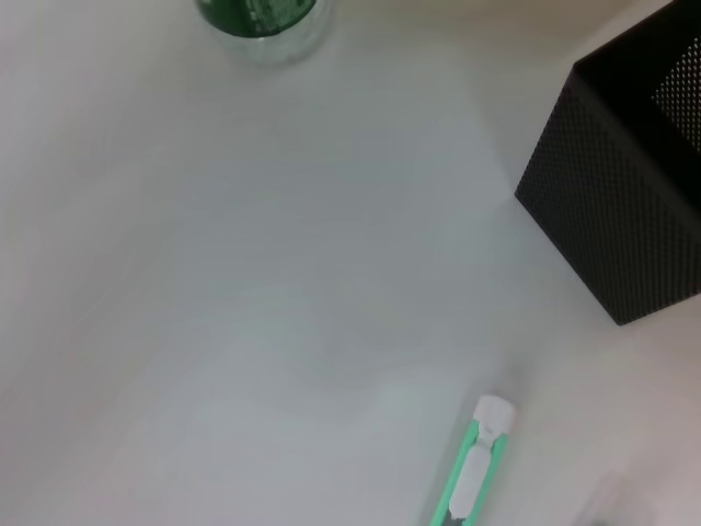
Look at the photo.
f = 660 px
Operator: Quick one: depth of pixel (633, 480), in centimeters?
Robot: 25.8 centimeters from the camera.
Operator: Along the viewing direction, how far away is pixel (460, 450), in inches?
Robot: It's roughly 10.4 inches from the lens.
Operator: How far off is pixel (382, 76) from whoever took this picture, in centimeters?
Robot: It's roughly 30.4 centimeters from the lens.
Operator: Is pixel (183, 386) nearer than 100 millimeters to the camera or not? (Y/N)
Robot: N
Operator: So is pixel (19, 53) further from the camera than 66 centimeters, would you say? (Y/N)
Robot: N
